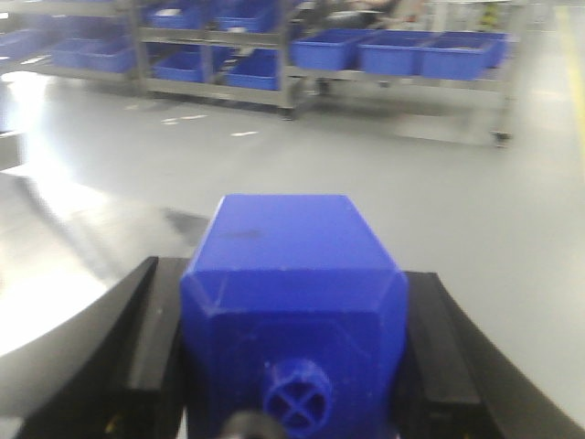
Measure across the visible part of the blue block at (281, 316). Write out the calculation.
Actual size ≈ 4.2 cm
Edges: (182, 316), (405, 318)
Apparent size = sqrt((405 - 182)^2 + (318 - 316)^2) = 223 px
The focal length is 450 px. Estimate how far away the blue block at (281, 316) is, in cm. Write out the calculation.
Depth = focal length * actual size / apparent size = 450 * 4.2 / 223 = 8.5 cm
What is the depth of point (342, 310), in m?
0.080
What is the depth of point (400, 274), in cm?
8.7
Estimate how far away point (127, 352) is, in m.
0.082
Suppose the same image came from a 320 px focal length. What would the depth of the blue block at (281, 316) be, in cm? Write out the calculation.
Depth = focal length * actual size / apparent size = 320 * 4.2 / 223 = 6.0 cm
